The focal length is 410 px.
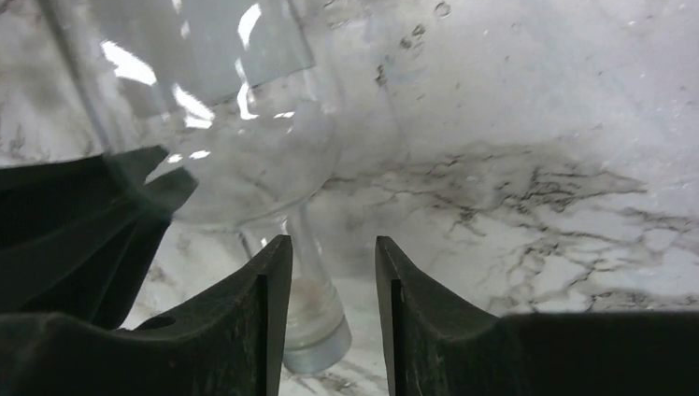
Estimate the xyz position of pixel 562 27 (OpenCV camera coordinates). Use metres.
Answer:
(0.075, -0.061, 0.142)

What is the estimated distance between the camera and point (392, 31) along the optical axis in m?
0.166

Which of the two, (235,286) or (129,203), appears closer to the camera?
(235,286)

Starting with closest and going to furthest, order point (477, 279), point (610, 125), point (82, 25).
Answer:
point (610, 125) → point (477, 279) → point (82, 25)

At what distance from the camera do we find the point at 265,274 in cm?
10.3

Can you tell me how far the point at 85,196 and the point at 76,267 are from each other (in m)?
0.045

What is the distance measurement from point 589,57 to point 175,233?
0.249m

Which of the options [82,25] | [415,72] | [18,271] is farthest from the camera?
[82,25]

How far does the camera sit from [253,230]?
23.8 cm

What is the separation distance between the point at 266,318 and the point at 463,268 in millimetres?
116

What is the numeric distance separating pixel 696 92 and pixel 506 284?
10.1 cm

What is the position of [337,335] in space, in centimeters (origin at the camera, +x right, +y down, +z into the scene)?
(-0.5, 5.8, 17.0)

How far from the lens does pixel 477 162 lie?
0.561ft

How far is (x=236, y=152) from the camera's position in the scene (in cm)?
21.4

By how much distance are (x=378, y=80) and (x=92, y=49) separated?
0.182 meters

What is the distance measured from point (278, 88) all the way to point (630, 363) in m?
0.185

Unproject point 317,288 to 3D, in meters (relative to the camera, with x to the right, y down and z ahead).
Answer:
(-0.013, 0.038, 0.171)

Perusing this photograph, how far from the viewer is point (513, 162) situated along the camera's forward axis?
0.541 ft

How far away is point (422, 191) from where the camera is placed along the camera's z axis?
18.6cm

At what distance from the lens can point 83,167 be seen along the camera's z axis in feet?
0.549

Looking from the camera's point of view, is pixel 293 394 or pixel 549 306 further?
pixel 293 394

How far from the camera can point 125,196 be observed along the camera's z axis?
171mm

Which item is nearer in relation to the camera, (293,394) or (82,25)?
(82,25)
